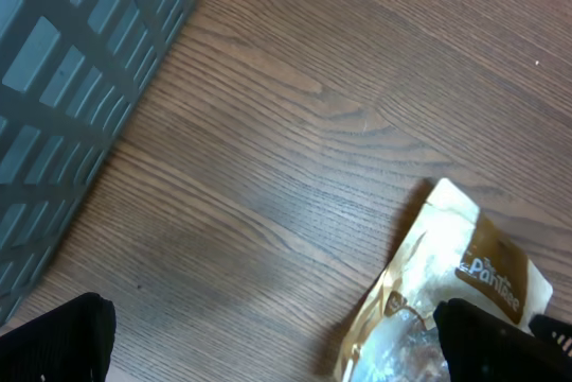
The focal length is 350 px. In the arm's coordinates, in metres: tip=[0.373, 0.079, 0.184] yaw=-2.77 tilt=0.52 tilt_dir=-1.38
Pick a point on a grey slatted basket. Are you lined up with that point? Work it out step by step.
Grey slatted basket: at (67, 94)
Where the gripper would land: (249, 244)
Gap right in the picture ~ -0.091 m
Gap up in the picture ~ 0.081 m
Picture right, in the arm's axes = (cos(yaw), sin(yaw)) = (cos(-2.77), sin(-2.77)) = (-0.932, -0.363)
Picture up, in the arm's axes = (-sin(yaw), cos(yaw)) = (0.363, -0.932)
Move = gap right * picture right + gap up * picture up = -0.091 * (-0.932, -0.363) + 0.081 * (0.363, -0.932) = (0.114, -0.042) m
Target = tip + move = (0.373, 0.079) + (0.114, -0.042) = (0.487, 0.037) m
Length of the move = sqrt(0.114**2 + (-0.042)**2) = 0.121 m
Lined up (within 0.02 m)? 0.121 >= 0.02, so no
